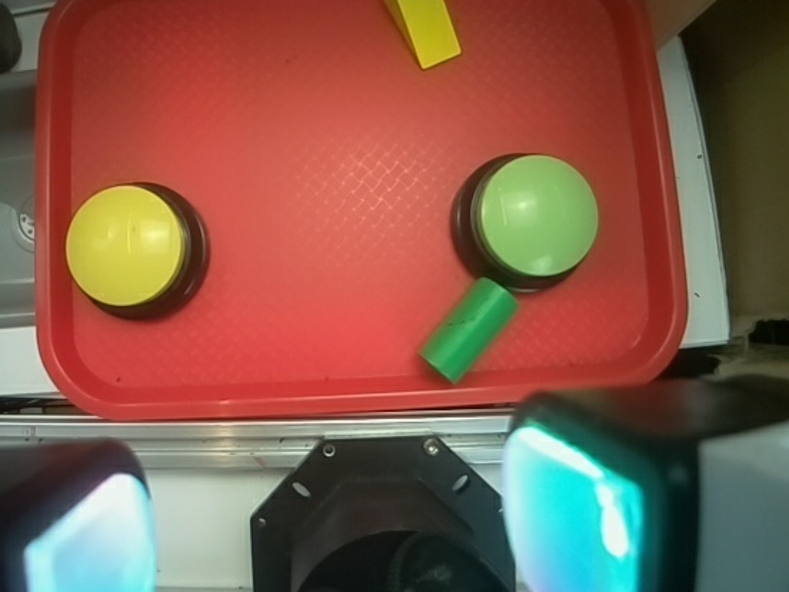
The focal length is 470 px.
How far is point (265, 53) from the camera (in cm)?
31.5
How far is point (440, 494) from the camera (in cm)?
26.9
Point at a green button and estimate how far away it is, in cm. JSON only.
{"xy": [535, 216], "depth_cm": 27.2}
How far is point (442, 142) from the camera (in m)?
0.310
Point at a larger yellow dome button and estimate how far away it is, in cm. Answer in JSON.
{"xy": [129, 246], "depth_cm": 27.3}
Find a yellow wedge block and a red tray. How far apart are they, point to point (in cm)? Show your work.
Yellow wedge block: pixel (423, 10), depth ~ 30.2 cm
Red tray: pixel (300, 137), depth ~ 31.0 cm
Difference across the image ~ 11.6 cm
Depth difference = 31.0 - 30.2 = 0.8 cm
Distance = sqrt(difference across the image**2 + depth difference**2) = sqrt(11.6**2 + 0.8**2) = 11.6 cm
